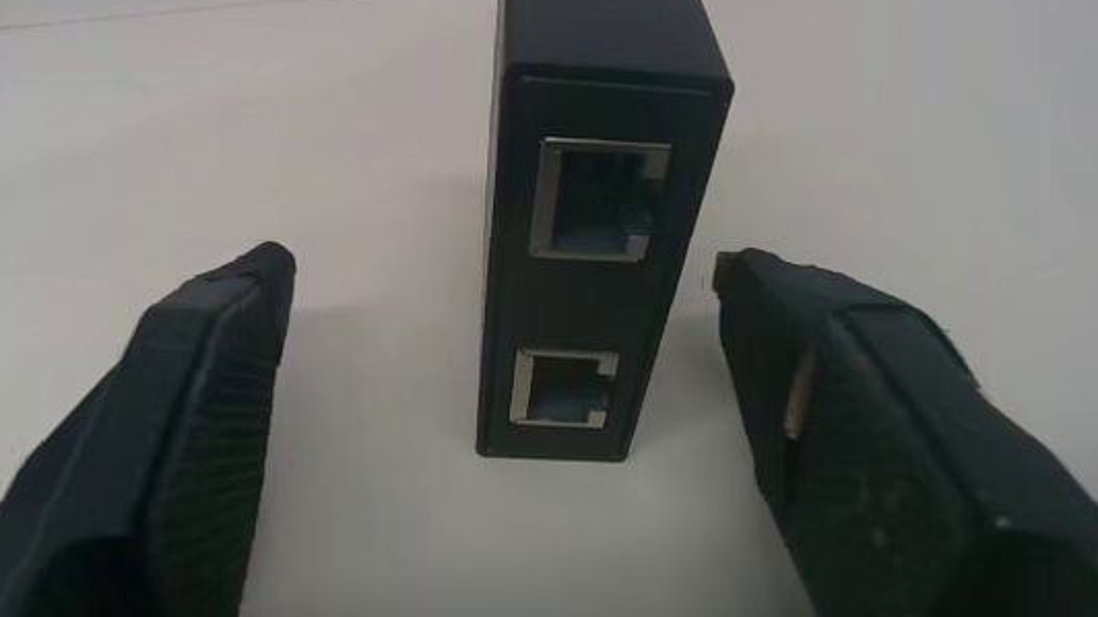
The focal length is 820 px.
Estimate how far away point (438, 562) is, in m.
0.091
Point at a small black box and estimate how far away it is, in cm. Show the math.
Position in the image: (611, 75)
Edge pixels: (491, 165), (707, 178)
Apparent size = sqrt((707 - 491)^2 + (178 - 165)^2) = 216 px
True size: about 2.1 cm
Depth = focal length * true size / apparent size = 820 * 2.1 / 216 = 8.0 cm
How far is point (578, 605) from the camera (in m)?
0.087
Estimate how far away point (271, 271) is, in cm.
9.7
